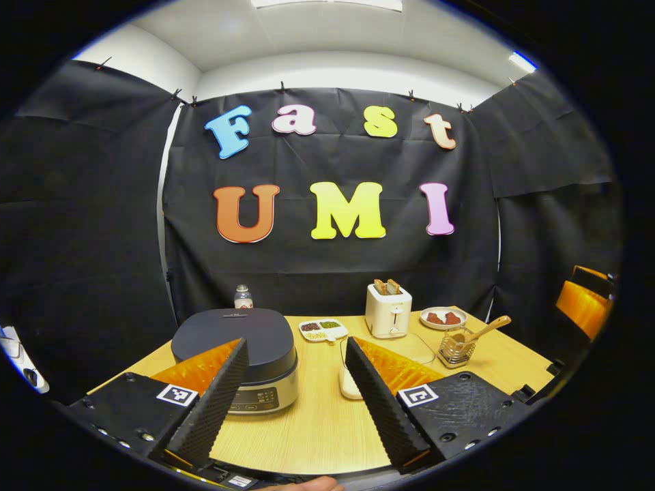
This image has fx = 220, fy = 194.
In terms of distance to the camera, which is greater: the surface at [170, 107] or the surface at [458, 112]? surface at [458, 112]
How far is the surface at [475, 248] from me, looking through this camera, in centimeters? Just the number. 87.2
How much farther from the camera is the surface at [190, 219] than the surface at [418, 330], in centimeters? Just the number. 21.0
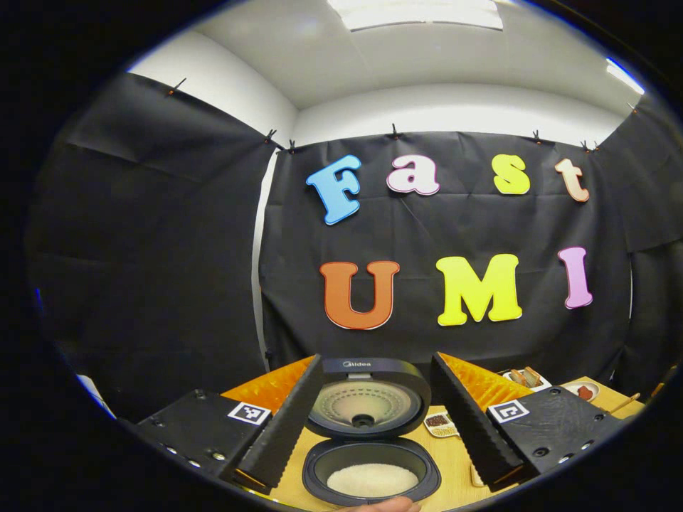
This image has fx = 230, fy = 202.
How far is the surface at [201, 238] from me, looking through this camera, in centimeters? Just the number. 72.5
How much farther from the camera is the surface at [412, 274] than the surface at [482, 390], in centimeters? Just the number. 71.2
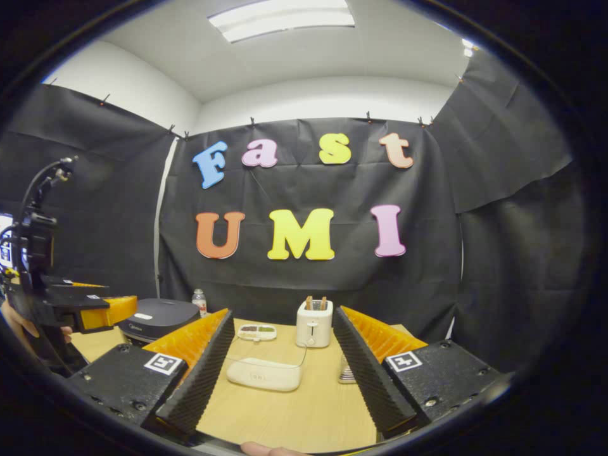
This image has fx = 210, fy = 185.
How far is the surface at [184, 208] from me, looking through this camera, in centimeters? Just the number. 111.8
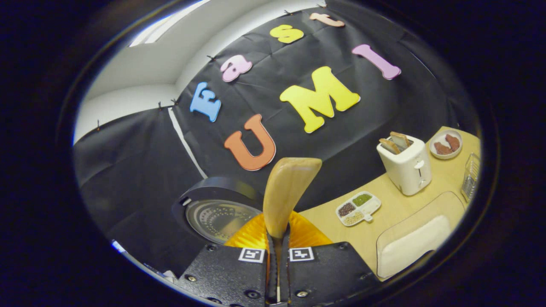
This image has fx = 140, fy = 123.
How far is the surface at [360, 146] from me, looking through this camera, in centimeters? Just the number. 60.6
